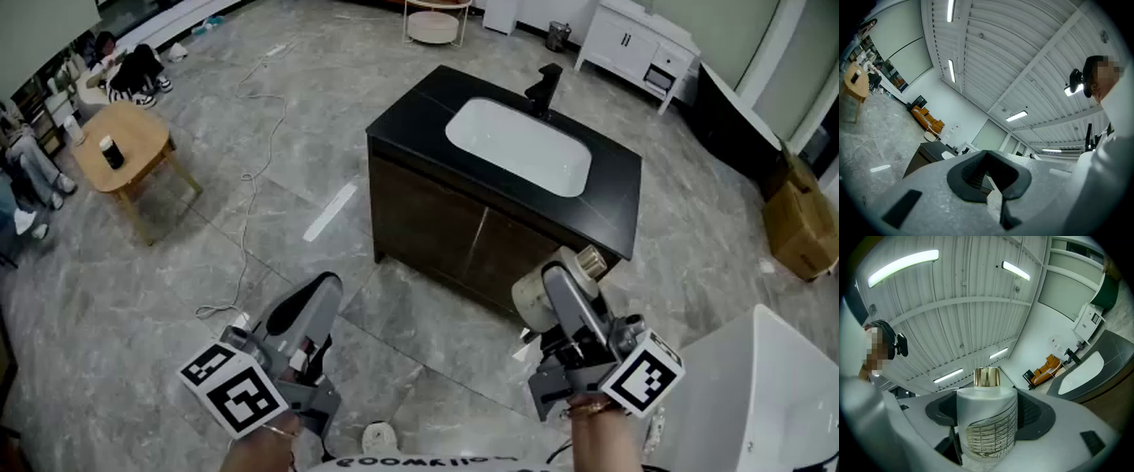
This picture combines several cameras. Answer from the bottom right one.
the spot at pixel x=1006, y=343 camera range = 3.4 m.
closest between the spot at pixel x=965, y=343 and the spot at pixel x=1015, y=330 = The spot at pixel x=965, y=343.
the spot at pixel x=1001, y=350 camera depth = 3.4 m.
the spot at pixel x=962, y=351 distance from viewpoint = 2.4 m.
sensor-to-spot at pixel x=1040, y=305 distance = 2.2 m.
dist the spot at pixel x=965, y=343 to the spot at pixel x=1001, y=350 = 1.8 m.
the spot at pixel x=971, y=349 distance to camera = 2.6 m.
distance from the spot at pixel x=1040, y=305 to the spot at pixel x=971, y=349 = 3.5 m.
